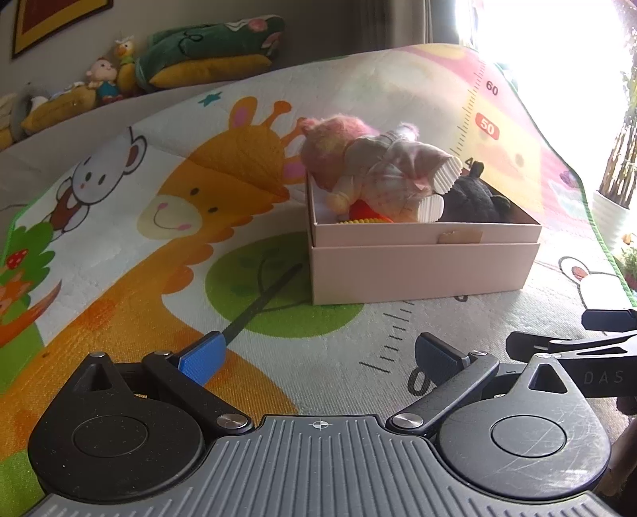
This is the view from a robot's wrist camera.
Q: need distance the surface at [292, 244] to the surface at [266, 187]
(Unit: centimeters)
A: They're about 14.5 cm apart.
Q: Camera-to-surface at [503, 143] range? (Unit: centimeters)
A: Approximately 42.2 cm.
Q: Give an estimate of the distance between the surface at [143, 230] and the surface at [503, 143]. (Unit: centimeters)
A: Best guess: 57.9 cm.
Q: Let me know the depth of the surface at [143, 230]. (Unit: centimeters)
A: Somewhere near 33.5 cm.
